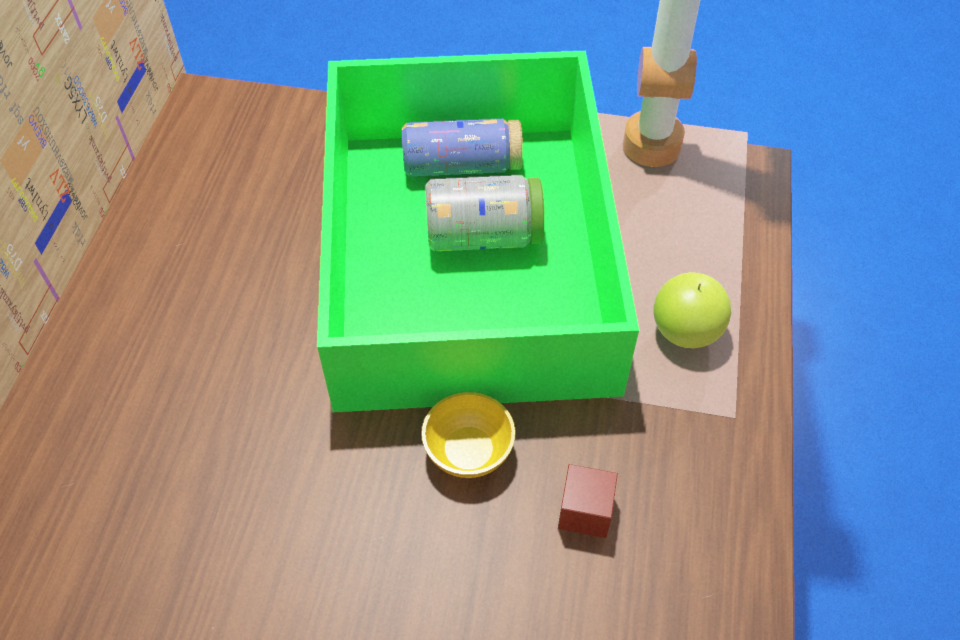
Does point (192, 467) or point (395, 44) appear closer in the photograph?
point (192, 467)

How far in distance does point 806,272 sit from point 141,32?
4.653 ft

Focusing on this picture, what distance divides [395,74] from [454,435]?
1.447ft

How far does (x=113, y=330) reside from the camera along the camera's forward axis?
3.465ft

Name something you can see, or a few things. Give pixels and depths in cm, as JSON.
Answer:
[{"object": "cube", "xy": [588, 501], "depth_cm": 89.0}]

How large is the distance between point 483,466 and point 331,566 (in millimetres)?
173

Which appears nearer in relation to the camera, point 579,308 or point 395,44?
point 579,308

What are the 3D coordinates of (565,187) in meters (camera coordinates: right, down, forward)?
(0.103, -0.160, 1.174)

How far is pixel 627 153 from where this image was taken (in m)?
1.201

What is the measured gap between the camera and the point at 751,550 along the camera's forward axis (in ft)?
2.990

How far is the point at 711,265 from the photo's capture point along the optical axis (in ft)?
3.636

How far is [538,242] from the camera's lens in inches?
42.96

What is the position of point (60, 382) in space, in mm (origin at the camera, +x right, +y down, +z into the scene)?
(-439, 65, 1018)

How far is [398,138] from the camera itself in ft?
4.010

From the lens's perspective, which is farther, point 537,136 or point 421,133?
point 537,136

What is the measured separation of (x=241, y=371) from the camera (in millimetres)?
1026

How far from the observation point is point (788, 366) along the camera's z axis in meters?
1.030

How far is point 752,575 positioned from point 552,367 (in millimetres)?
267
